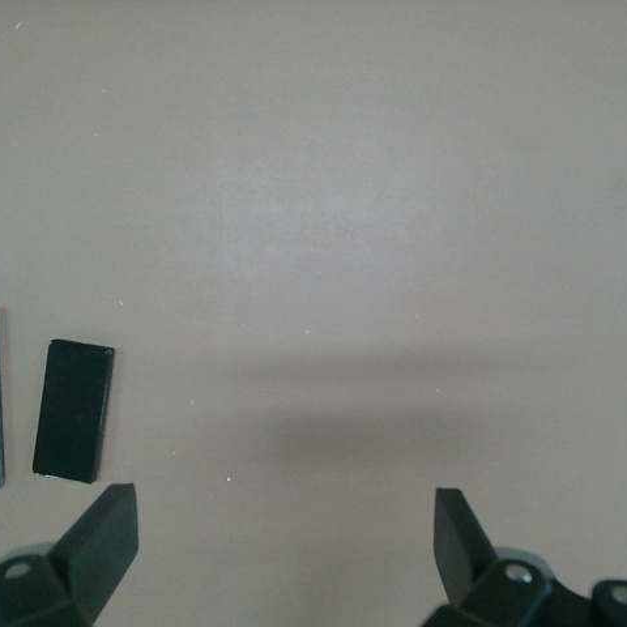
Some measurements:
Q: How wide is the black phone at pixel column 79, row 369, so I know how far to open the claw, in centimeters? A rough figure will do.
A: approx. 7 centimeters
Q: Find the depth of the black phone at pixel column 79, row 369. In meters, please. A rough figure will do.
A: approx. 0.56 meters
